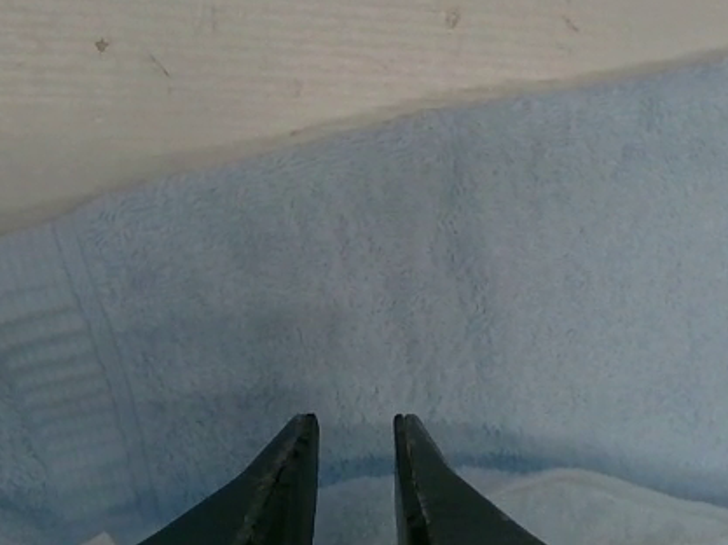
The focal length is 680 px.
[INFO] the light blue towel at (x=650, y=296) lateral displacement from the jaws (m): right 0.09
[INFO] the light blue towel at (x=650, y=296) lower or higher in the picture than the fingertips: higher
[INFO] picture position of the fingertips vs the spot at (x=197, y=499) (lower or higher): higher
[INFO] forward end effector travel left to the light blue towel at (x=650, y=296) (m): 0.06
